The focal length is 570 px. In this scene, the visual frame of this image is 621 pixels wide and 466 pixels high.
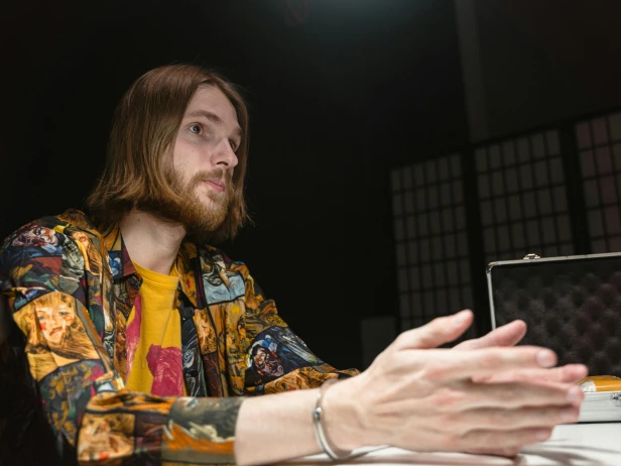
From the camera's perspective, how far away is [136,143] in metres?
1.47

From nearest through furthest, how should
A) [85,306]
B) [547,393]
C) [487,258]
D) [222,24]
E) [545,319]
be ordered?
1. [547,393]
2. [85,306]
3. [545,319]
4. [222,24]
5. [487,258]

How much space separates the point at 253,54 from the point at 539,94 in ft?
4.23

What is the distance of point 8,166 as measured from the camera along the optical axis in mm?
1385

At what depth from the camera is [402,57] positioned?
2650 millimetres

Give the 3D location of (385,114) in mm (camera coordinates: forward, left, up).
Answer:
(2611, -344, 543)

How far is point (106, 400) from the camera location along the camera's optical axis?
2.34 feet

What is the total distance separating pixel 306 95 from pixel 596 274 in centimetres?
130

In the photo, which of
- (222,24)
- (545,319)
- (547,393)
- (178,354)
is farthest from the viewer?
(222,24)

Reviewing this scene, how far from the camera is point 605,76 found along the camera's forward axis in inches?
93.0

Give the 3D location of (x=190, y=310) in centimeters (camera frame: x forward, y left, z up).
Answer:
(139, 29, -19)

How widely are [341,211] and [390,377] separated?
72.2 inches

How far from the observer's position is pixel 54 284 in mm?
939

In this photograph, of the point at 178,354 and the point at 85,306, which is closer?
the point at 85,306

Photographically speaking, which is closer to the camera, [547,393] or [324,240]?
[547,393]

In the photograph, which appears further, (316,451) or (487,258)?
(487,258)

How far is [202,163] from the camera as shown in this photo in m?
1.46

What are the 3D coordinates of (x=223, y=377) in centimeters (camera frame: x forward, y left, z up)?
(140, 21, -35)

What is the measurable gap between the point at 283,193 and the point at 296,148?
0.21 m

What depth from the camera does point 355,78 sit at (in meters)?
2.58

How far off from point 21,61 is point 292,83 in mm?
1113

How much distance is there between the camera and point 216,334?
55.4 inches

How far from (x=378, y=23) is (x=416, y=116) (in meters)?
0.47
